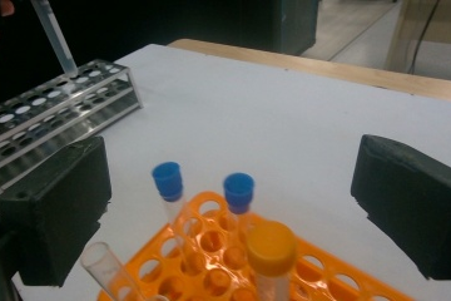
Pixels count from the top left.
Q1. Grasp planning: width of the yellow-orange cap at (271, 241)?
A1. 0.8 in

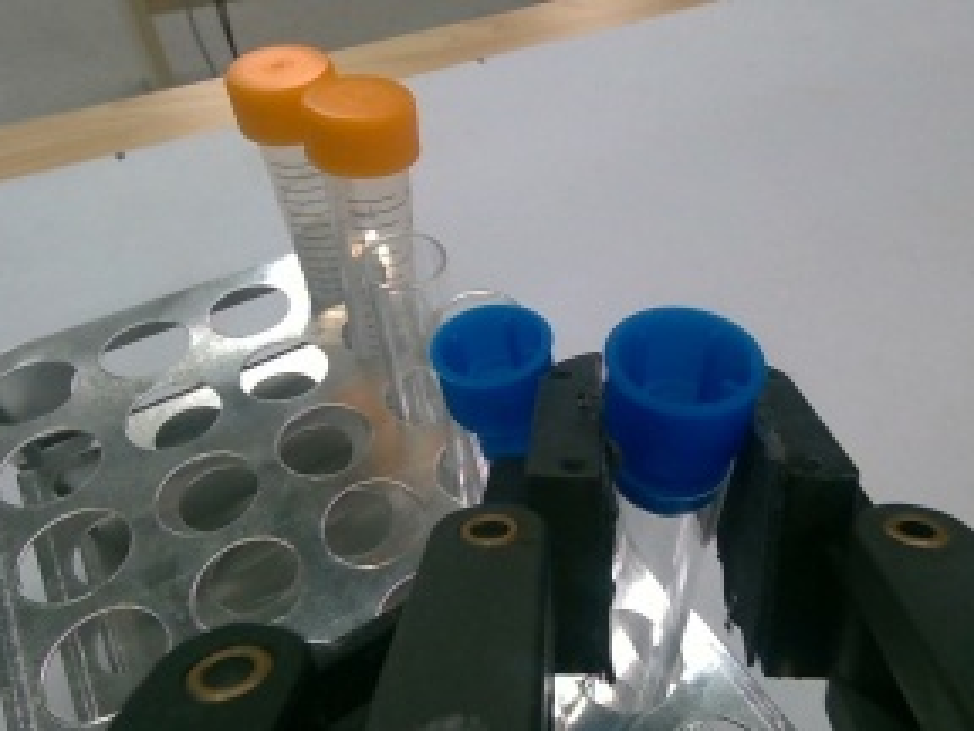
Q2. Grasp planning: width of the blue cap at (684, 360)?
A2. 0.7 in

